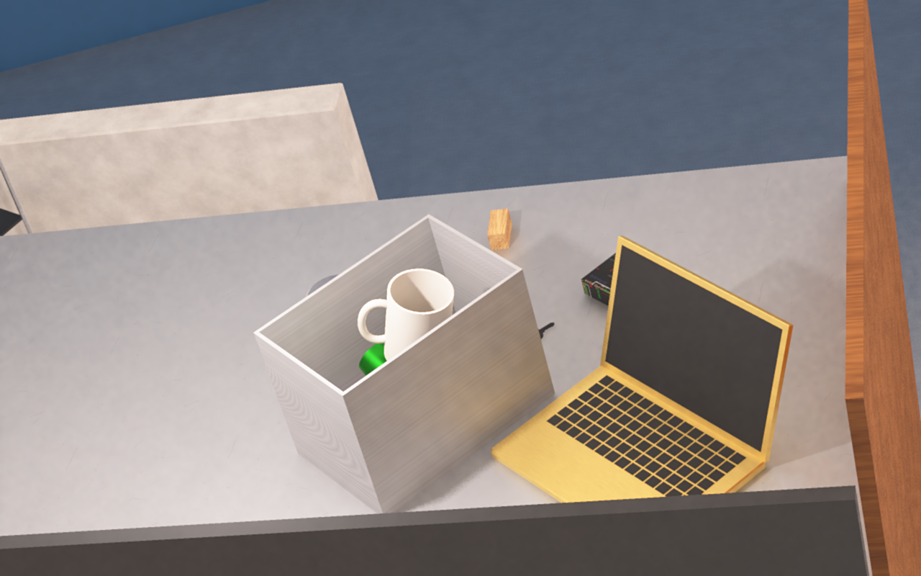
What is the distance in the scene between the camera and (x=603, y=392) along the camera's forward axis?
2.992 metres

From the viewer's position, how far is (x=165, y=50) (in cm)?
544.3

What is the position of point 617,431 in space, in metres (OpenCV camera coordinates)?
(0.206, 0.188, 2.928)

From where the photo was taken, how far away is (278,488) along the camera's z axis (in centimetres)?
300.7

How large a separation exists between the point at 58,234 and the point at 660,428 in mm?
1163

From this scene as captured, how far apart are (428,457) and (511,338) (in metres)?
0.189

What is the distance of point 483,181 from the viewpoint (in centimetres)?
473.3

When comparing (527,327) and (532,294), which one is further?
(532,294)

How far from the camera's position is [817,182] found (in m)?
3.260

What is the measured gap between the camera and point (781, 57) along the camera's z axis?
484.2cm

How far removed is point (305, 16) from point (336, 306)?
99.95 inches

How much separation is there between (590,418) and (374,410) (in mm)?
310

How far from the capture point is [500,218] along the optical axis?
3.313m

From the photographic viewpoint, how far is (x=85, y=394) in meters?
3.256

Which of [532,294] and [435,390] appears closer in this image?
[435,390]

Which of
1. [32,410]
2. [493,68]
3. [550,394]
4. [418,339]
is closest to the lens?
[418,339]

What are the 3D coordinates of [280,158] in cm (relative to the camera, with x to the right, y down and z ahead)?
(-33.5, -24.2, 416.8)
